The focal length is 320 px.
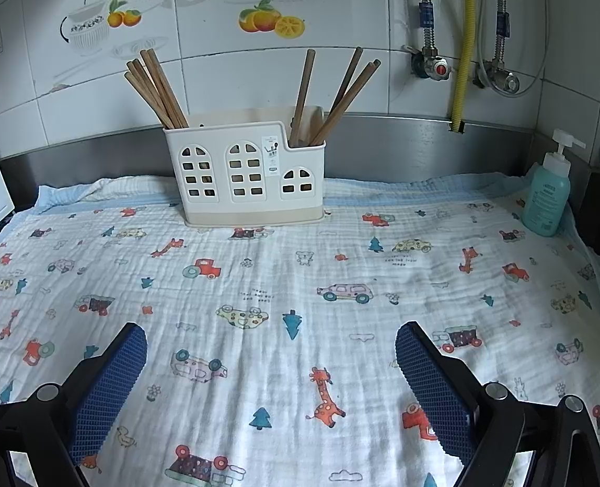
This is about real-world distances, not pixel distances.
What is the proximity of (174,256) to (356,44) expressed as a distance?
408 millimetres

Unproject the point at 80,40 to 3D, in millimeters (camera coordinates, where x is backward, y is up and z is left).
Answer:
(-378, 357, 373)

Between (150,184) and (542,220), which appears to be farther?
(150,184)

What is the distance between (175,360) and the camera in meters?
0.25

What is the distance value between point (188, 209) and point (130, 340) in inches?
13.62

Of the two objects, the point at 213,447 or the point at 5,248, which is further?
the point at 5,248

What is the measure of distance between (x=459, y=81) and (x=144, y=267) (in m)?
0.55

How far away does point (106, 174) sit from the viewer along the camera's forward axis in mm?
512

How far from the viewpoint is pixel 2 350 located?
0.748ft

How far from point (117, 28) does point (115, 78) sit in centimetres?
9.1

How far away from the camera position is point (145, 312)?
29.8cm

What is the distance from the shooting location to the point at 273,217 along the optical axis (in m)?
0.42

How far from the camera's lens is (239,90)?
46.5 cm

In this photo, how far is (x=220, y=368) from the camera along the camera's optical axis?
0.25m

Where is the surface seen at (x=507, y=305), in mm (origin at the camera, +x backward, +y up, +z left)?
(-292, -68, -227)

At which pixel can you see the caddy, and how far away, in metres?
(245, 174), 0.381 metres

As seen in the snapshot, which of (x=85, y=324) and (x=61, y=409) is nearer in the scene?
(x=61, y=409)

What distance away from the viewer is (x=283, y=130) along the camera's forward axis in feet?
1.14
